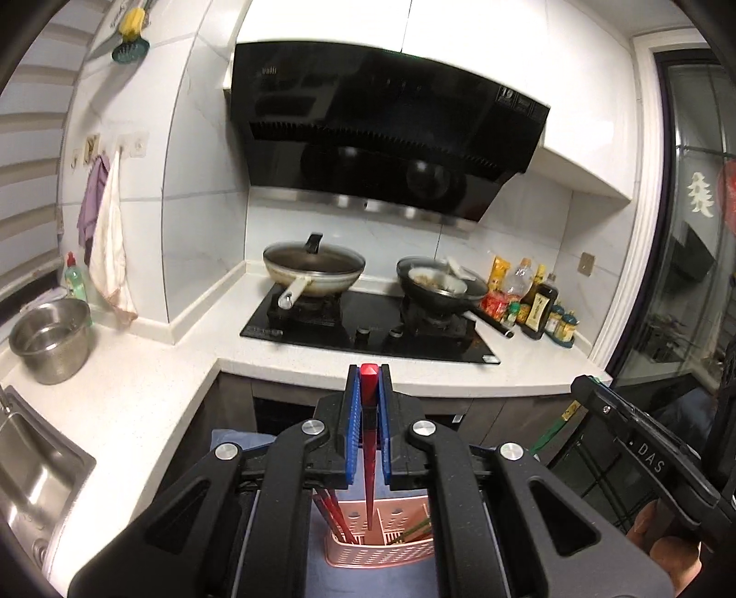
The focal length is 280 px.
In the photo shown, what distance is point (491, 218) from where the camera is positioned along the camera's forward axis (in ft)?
3.597

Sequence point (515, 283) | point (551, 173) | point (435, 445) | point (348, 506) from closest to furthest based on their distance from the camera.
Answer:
1. point (435, 445)
2. point (348, 506)
3. point (551, 173)
4. point (515, 283)

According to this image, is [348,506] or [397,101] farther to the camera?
[397,101]

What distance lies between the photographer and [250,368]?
609mm

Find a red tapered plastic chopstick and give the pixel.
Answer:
(368, 465)

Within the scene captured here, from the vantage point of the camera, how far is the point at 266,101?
1.937 feet

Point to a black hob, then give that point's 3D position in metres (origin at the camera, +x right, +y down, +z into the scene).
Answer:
[368,331], at (0.000, 0.091, 0.768)

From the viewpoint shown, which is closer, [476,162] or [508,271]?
[476,162]

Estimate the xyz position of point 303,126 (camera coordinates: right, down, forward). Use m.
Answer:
(-0.194, -0.514, 0.716)

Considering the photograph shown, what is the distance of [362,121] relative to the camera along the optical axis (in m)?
0.645

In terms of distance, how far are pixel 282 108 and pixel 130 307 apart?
25.64 inches

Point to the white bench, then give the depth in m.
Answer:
(138, 391), 0.412 m

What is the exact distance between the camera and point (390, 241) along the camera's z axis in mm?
1117

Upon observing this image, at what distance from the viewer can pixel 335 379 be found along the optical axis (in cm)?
63.0

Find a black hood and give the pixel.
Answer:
(382,138)

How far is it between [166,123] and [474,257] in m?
1.186

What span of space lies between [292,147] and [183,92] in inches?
17.53

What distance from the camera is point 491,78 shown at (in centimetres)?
52.3

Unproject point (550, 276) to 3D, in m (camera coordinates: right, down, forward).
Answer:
(0.701, -0.086, 0.928)

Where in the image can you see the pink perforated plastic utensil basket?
(382, 545)

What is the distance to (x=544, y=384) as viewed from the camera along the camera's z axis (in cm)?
70.3

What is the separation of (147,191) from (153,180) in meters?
0.029
